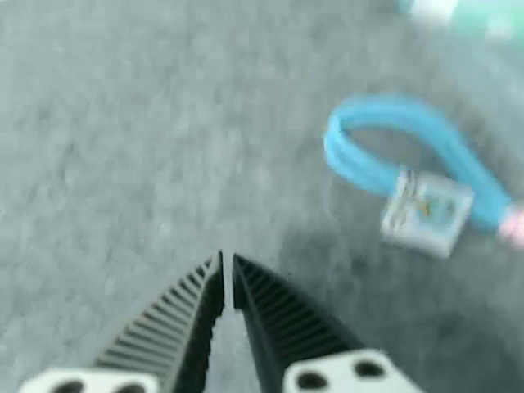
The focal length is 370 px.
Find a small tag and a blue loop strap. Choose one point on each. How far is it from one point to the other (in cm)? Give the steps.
Small tag: pixel (426, 213), depth ≈ 15.9 cm
Blue loop strap: pixel (395, 112), depth ≈ 17.8 cm
Difference across the image ≈ 4.8 cm
Depth difference = 17.8 - 15.9 = 1.9 cm
Straight-line distance = √(difference across the image² + depth difference²) = √(4.8² + 1.9²) = 5.2 cm
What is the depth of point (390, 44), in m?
0.204
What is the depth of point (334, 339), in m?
0.085
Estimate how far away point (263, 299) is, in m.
0.101
